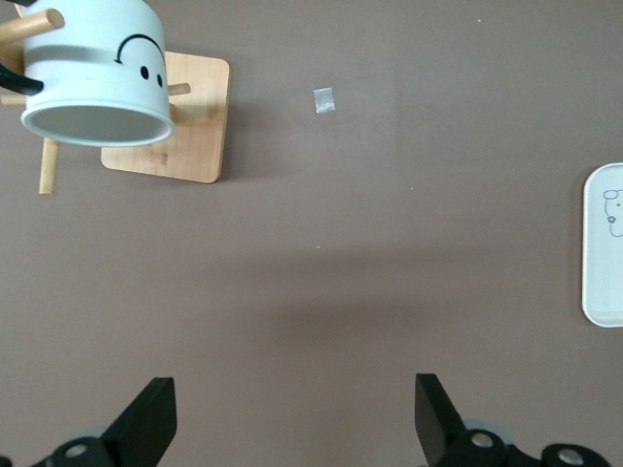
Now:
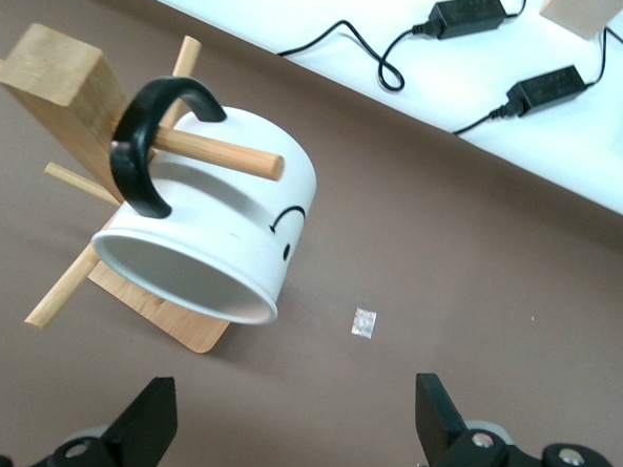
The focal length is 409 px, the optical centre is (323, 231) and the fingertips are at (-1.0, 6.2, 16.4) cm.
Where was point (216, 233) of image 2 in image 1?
[78, 82]
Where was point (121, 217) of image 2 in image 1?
[28, 103]
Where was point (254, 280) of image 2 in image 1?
[128, 102]
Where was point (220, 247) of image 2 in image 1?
[84, 90]
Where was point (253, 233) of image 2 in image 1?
[103, 70]
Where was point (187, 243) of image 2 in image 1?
[64, 98]
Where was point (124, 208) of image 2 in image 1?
[26, 98]
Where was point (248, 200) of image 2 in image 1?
[86, 50]
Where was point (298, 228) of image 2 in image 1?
[148, 51]
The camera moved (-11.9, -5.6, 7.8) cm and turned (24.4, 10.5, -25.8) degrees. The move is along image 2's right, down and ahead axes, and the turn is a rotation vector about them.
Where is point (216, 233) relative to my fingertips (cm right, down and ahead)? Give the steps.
Same point in image 1: (78, 82)
Lens distortion: small
Corrected for the turn = (78, 82) rotated by (-24.4, -10.5, 25.8) degrees = (57, 144)
Shift in x = 57 - 216 = -159 px
Pixels from centre = 57 - 323 = -266 px
Depth = (focal length · move right - pixels from centre · move ahead) / shift = (409 · (-11.9) - (-266) · 7.8) / (-159) = (-4867.1 - (-2074.8)) / (-159) = -2792.3 / (-159) = 17.6 cm
Right of the camera = (x - centre x) · depth / focal length = (216 - 323) · 17.6 / 409 = -4.6 cm
Down from the camera = (y - centre y) · depth / focal length = (233 - 231) · 17.6 / 409 = 0.1 cm
Offset = (right, down, depth) - fingertips = (-4.6, 0.1, 17.6) - (-1.0, 6.2, 16.4) = (-3.6, -6.1, 1.2) cm
Is that point where the fingertips would close? no
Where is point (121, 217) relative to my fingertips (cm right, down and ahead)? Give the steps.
Same point in image 1: (28, 103)
Lens distortion: small
Corrected for the turn = (28, 103) rotated by (-24.4, -10.5, 25.8) degrees = (-5, 136)
Shift in x = -5 - 121 = -126 px
Pixels from centre = -5 - 323 = -328 px
Depth = (focal length · move right - pixels from centre · move ahead) / shift = (409 · (-11.9) - (-328) · 7.8) / (-126) = (-4867.1 - (-2558.4)) / (-126) = -2308.7 / (-126) = 18.3 cm
Right of the camera = (x - centre x) · depth / focal length = (121 - 323) · 18.3 / 409 = -9.0 cm
Down from the camera = (y - centre y) · depth / focal length = (217 - 231) · 18.3 / 409 = -0.6 cm
Offset = (right, down, depth) - fingertips = (-9.0, -0.6, 18.3) - (-1.0, 6.2, 16.4) = (-8.0, -6.8, 1.9) cm
Is that point where the fingertips would close? no
